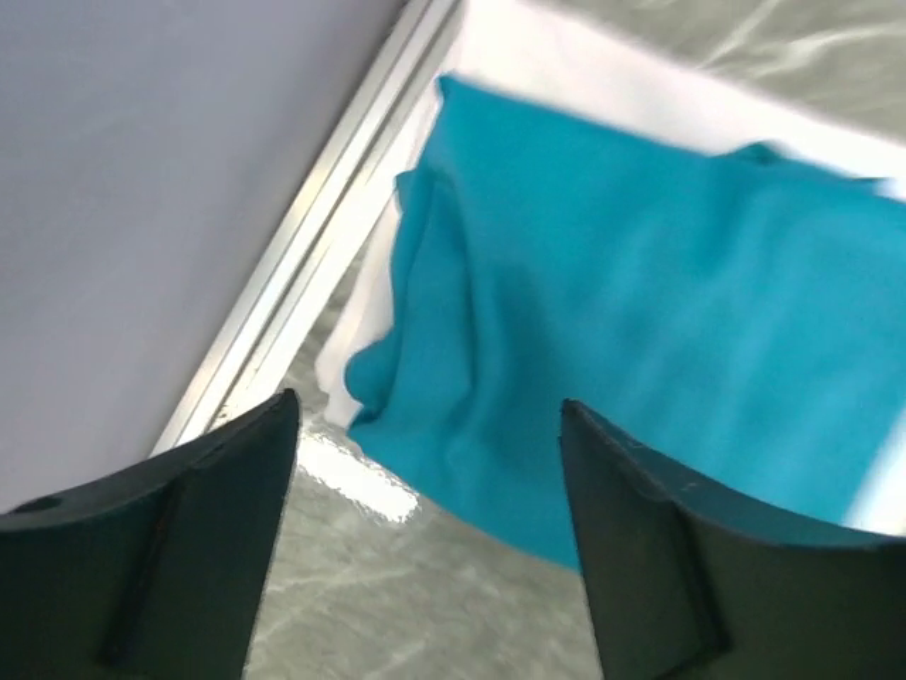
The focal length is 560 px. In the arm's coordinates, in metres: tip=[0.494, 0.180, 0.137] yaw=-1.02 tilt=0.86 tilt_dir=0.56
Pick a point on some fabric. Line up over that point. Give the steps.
Fabric: pixel (705, 298)
Going straight down, the gripper lands at: (440, 381)
Gap right in the picture ≈ 0.109 m
Gap up in the picture ≈ 0.036 m
Picture right, in the arm's axes = (cos(yaw), sin(yaw)) = (cos(-1.02), sin(-1.02)) = (0.523, -0.852)
Picture up, in the arm's axes = (-sin(yaw), cos(yaw)) = (0.852, 0.523)
Move = gap right * picture right + gap up * picture up = 0.109 * (0.523, -0.852) + 0.036 * (0.852, 0.523) = (0.088, -0.074) m
New position = tip + move = (0.494, 0.180) + (0.088, -0.074) = (0.582, 0.106) m
Length of the move = sqrt(0.088^2 + (-0.074)^2) = 0.115 m
Lined up already (within 0.02 m)? 0.115 >= 0.02, so no
